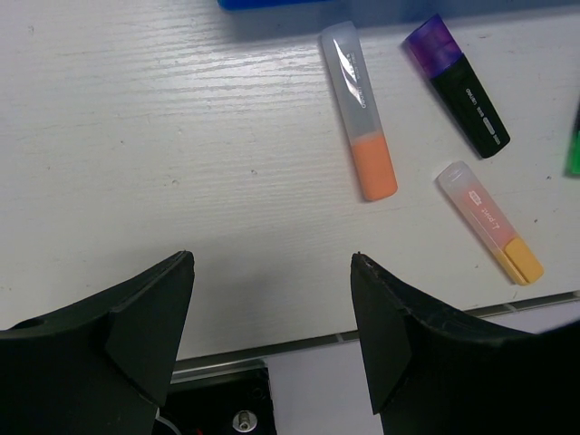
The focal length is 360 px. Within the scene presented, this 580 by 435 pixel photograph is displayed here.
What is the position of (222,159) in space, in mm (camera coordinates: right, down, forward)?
(-42, -42, 245)

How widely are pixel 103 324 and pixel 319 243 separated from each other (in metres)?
0.198

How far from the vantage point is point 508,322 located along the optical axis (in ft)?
0.970

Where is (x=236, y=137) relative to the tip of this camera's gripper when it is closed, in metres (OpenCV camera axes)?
(-0.027, -0.074, 0.093)

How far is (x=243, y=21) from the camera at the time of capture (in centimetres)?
22.9

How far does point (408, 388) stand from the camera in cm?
8.1

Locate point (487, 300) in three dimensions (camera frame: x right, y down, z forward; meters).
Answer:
(0.169, 0.066, 0.292)

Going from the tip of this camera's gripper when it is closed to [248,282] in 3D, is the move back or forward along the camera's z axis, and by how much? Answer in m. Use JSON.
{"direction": "forward", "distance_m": 0.114}

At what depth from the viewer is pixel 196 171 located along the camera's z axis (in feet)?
0.800

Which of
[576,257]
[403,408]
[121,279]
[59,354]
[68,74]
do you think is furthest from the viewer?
[576,257]

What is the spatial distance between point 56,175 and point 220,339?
16.2 cm

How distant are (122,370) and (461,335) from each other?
7.7cm

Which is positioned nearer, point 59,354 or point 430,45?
point 59,354

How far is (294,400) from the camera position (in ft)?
0.936

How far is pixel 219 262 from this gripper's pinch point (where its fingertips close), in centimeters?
11.7

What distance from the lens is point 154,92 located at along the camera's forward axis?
231 mm

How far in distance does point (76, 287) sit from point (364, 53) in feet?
0.850

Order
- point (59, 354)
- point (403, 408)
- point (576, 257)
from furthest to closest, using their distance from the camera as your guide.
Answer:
point (576, 257), point (403, 408), point (59, 354)

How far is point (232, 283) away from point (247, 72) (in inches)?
5.80

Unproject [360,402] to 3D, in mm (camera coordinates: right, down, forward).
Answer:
(64, 151, 294)

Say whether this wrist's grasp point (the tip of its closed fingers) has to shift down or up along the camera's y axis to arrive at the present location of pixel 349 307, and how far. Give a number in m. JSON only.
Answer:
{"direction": "down", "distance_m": 0.051}

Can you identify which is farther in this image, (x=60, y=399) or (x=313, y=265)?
(x=313, y=265)

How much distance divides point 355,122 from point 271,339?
17.2cm

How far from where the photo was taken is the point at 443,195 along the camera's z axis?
0.269 meters

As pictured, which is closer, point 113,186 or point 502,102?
point 113,186

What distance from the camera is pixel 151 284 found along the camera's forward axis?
10.6 cm

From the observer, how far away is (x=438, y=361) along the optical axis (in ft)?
0.213
